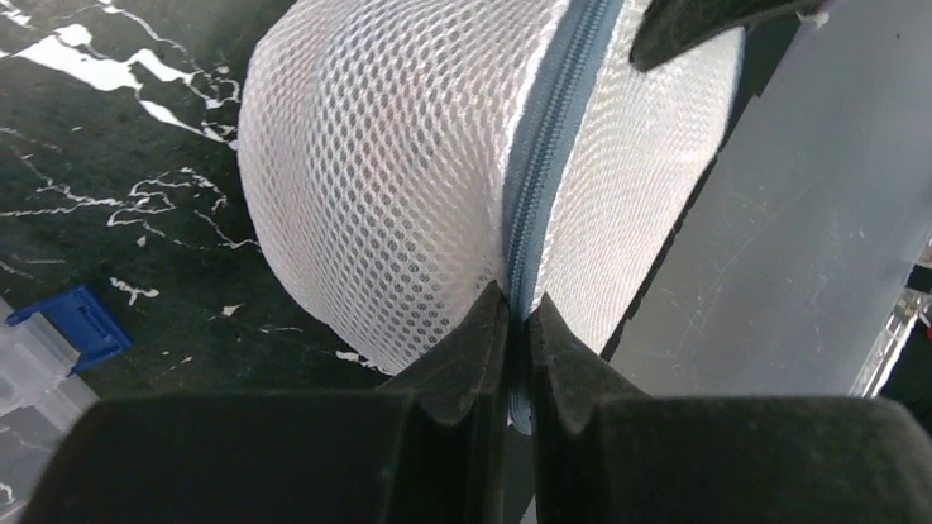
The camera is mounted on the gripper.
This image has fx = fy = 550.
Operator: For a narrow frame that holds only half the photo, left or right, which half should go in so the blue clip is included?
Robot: Left
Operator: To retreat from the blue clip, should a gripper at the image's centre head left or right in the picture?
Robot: Right
